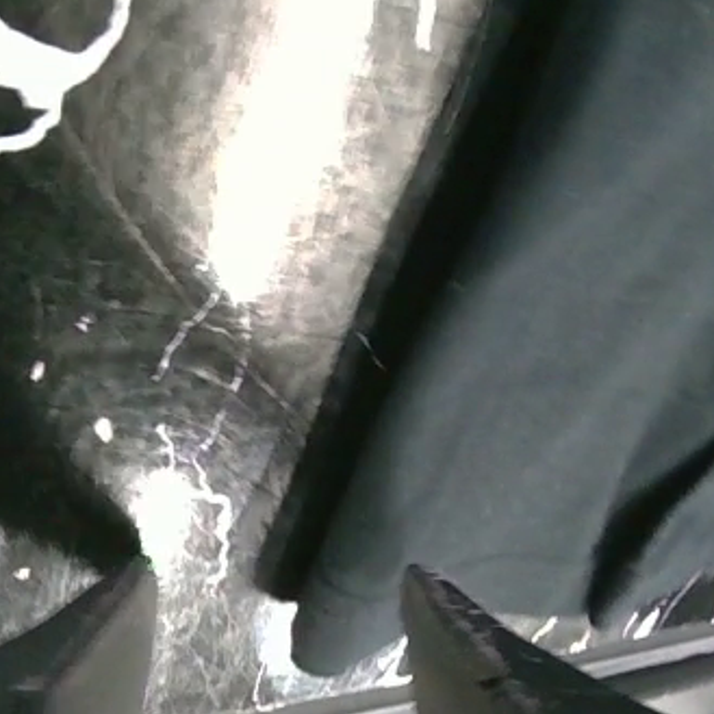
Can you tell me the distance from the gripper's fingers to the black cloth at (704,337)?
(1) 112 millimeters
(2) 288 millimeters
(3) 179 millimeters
1
